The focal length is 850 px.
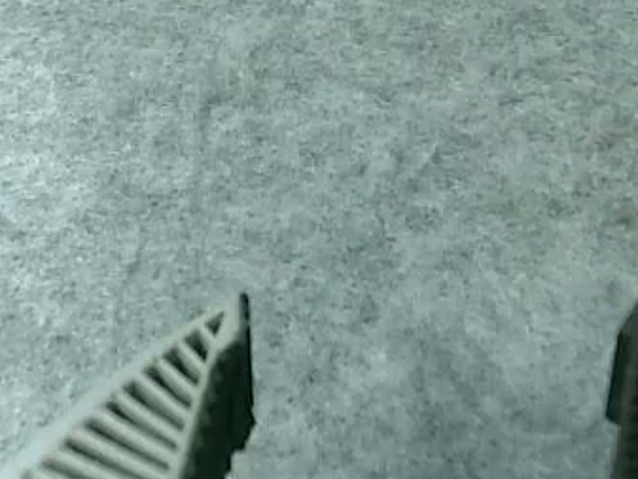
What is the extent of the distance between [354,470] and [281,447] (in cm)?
1.6

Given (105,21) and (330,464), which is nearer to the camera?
(330,464)

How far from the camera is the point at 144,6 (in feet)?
0.76

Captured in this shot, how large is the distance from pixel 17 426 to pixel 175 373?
92 mm

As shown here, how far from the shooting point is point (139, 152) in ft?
0.69

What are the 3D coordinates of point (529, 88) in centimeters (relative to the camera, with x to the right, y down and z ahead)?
(5.2, -3.7, 20.7)

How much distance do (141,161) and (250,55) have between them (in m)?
0.04

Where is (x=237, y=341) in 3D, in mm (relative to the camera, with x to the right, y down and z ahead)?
(-11, 14, 117)

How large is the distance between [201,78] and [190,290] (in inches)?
2.31

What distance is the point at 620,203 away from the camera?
7.50 inches

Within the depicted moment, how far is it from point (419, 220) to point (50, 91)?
0.338 ft

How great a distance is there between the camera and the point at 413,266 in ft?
0.62

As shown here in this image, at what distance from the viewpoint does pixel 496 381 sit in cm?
17.7

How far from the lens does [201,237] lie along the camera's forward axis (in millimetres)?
199

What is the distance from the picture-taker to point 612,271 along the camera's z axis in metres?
0.18

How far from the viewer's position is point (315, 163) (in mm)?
204

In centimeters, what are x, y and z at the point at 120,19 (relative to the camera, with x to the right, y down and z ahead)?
(-5.4, -6.0, 23.0)

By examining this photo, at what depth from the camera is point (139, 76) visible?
221 mm

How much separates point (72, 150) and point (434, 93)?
0.09m

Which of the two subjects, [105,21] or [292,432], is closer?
[292,432]
